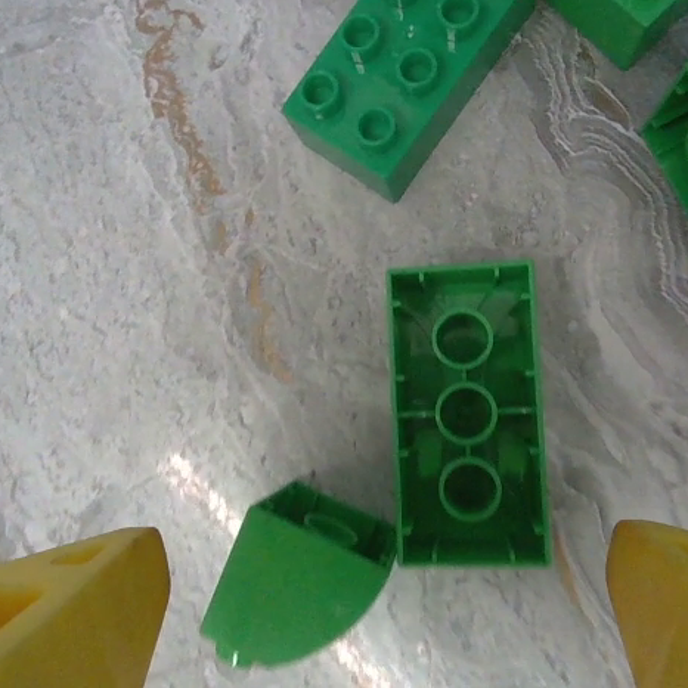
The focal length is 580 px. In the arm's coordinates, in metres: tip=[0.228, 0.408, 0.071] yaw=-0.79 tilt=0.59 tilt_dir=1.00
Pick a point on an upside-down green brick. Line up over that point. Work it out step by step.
Upside-down green brick: pixel (465, 414)
Where the gripper would land: (409, 518)
Error right in the image ≈ 0.012 m
Error up in the image ≈ 0.022 m
Image right, in the arm's axes = (cos(yaw), sin(yaw)) = (cos(-0.79), sin(-0.79)) = (0.704, -0.710)
Image up, in the arm's axes = (-sin(yaw), cos(yaw)) = (0.710, 0.704)
Move = error right × image right + error up × image up = 0.012 × (0.704, -0.710) + 0.022 × (0.710, 0.704) = (0.024, 0.007) m
New position = tip + move = (0.228, 0.408) + (0.024, 0.007) = (0.252, 0.415) m
Distance to move = √(0.024² + 0.007²) = 0.025 m
Already lined up (within 0.02 m)? 0.025 ≥ 0.02, so no
